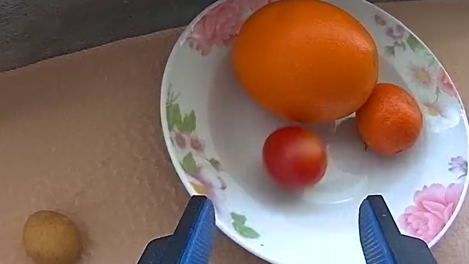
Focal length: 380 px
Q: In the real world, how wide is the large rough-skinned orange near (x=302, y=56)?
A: 72 mm
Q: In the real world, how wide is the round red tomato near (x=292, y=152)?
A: 30 mm
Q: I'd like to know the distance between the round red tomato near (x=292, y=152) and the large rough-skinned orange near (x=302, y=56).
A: 44 mm
